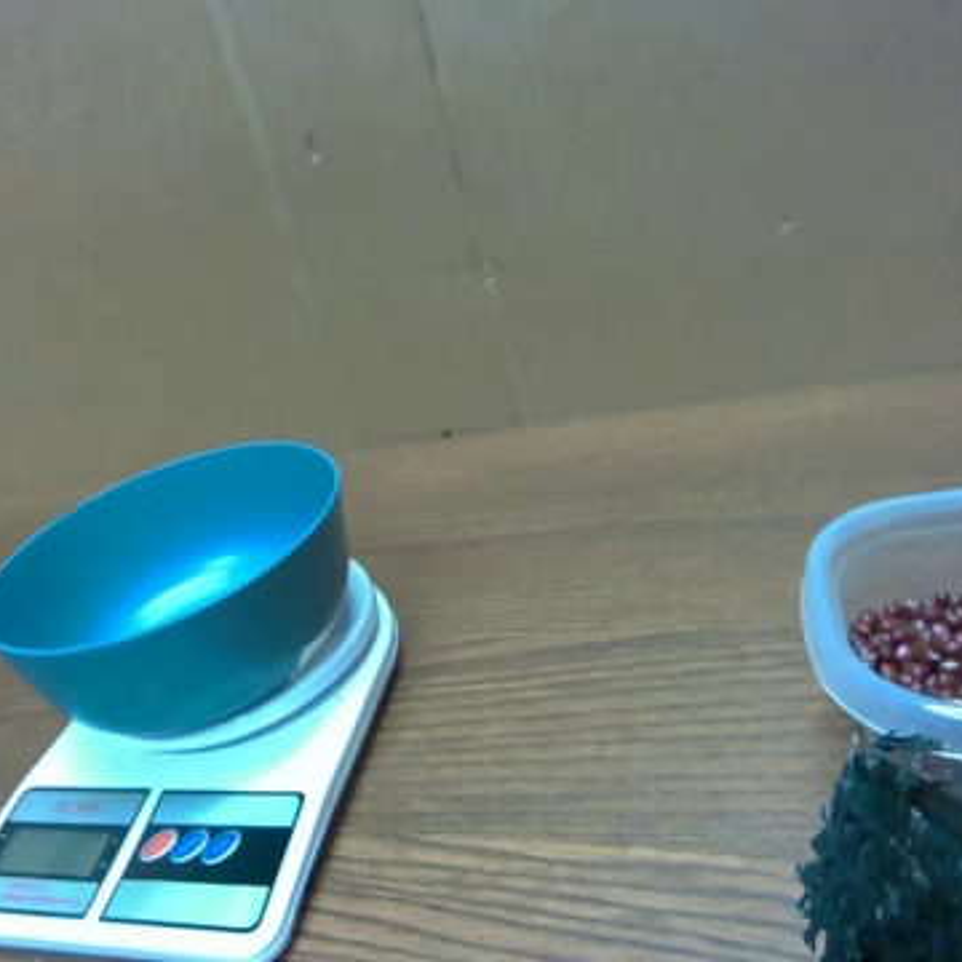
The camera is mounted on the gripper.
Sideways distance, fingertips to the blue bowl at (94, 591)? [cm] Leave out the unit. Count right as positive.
-16.3

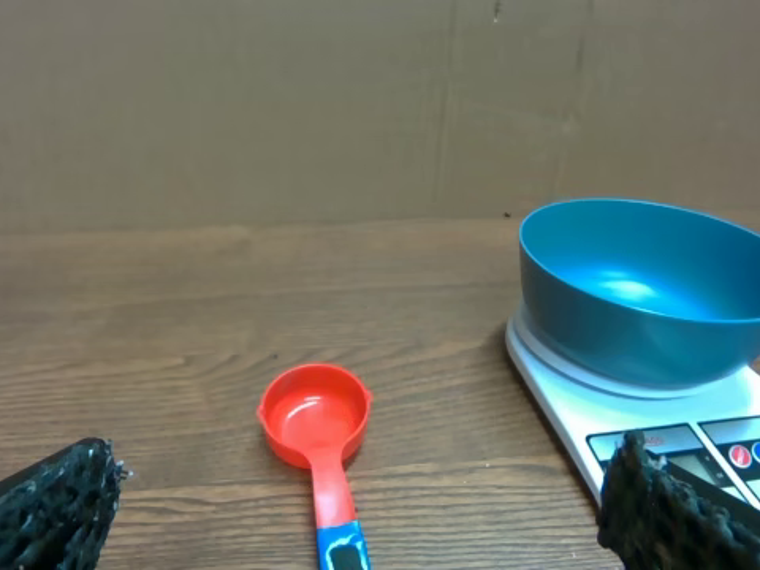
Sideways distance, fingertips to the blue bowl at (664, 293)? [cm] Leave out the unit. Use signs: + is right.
22.5

